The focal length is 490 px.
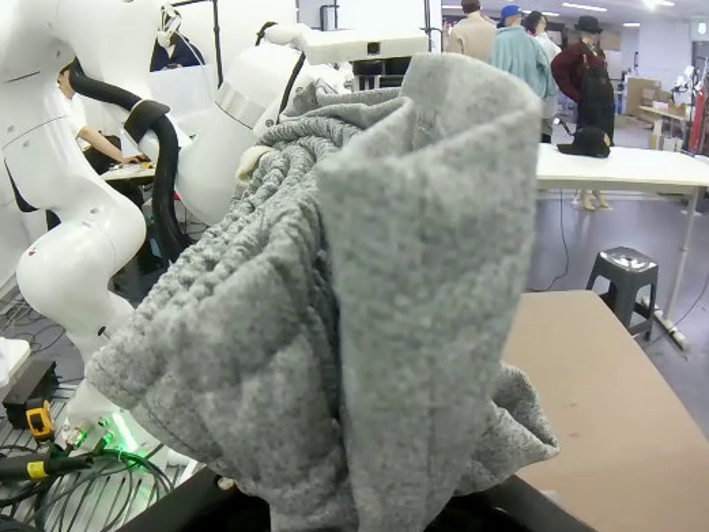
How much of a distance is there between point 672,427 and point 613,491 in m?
0.16

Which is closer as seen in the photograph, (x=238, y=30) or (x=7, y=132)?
(x=7, y=132)

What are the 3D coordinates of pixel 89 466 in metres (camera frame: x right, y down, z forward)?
(-0.376, 0.282, 0.589)

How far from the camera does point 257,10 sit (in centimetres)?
361.8

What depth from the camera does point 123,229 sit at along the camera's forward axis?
67.9 centimetres

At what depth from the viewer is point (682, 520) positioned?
40.3 centimetres

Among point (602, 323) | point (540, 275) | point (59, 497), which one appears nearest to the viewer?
point (59, 497)

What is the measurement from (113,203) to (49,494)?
1.562 feet

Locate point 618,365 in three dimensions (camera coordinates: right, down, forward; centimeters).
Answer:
(40.4, 15.1, 67.2)

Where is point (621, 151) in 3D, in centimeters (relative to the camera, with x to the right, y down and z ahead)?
(128.5, -55.4, 210.3)

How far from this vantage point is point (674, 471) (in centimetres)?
46.9

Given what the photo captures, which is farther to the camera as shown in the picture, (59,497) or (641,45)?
(641,45)

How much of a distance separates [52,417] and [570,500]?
2.856 ft

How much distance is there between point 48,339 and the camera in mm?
2414

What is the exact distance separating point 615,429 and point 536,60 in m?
3.64

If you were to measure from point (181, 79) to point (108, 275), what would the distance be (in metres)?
1.75

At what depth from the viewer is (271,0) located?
11.841 feet

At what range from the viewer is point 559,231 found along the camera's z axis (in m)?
3.50

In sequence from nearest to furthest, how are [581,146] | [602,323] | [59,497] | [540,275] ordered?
[59,497] < [602,323] < [581,146] < [540,275]

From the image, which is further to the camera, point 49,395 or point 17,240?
point 17,240

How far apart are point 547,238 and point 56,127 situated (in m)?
3.32

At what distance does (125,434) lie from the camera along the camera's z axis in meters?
0.71

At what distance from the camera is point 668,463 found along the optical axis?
48.2 centimetres
